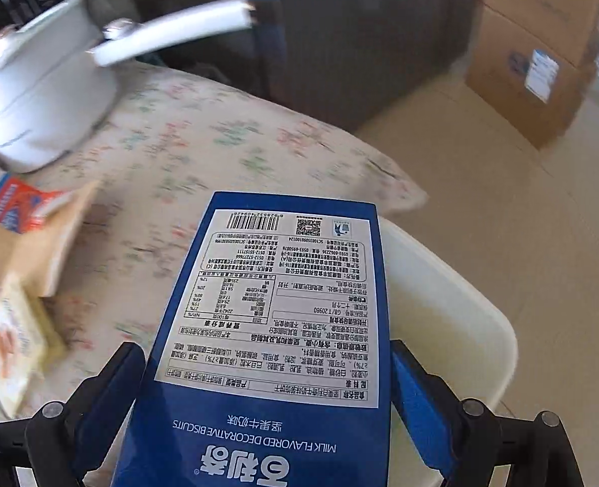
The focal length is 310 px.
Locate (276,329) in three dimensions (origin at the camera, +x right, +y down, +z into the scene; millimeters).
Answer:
(-8, 32, 112)

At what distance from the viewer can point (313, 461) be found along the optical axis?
80 mm

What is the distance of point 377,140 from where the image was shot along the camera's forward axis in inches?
26.73

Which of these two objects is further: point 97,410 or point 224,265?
point 224,265

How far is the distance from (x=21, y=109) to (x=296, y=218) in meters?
0.347

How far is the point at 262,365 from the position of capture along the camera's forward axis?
0.335ft

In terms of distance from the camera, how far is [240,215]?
152 millimetres

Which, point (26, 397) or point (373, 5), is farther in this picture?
point (373, 5)

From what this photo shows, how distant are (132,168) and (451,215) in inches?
22.66

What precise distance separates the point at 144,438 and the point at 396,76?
78.3cm

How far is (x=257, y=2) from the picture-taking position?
33.2 centimetres

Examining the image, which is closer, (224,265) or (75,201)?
(224,265)

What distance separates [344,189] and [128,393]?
0.213 metres

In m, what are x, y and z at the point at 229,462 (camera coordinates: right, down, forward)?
(-0.020, 0.070, 0.079)

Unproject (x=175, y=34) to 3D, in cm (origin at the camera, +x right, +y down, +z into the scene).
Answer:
(-13.1, -24.1, 27.2)

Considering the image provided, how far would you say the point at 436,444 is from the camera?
0.218 ft

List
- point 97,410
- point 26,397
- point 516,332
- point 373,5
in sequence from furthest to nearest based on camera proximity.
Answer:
point 516,332, point 373,5, point 26,397, point 97,410

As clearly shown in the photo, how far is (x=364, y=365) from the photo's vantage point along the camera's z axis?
10.2 centimetres

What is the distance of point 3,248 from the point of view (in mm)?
223

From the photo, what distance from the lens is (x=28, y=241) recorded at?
23.8cm

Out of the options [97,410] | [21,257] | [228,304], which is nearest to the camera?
[97,410]

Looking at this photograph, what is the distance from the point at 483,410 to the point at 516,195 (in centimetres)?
73.2

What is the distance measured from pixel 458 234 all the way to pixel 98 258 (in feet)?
1.968
